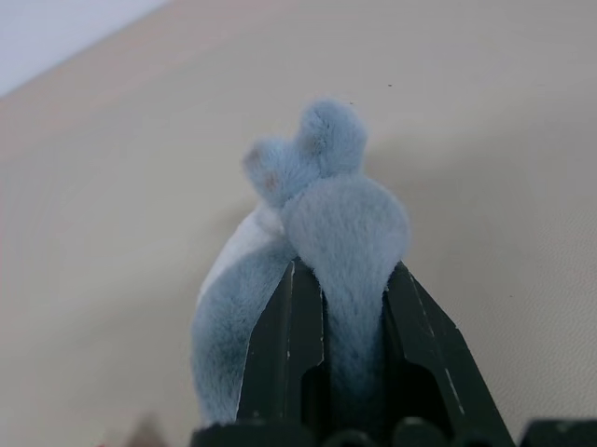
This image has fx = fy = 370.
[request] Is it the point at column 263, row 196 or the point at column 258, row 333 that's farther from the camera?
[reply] point at column 263, row 196
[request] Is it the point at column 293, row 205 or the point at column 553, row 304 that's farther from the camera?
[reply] point at column 553, row 304
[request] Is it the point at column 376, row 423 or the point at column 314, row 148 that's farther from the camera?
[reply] point at column 314, row 148
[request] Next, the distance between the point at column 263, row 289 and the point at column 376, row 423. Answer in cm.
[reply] 3.7
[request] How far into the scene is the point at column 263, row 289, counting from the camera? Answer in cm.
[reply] 8.8
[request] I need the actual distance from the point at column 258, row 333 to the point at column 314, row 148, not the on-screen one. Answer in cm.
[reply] 5.0
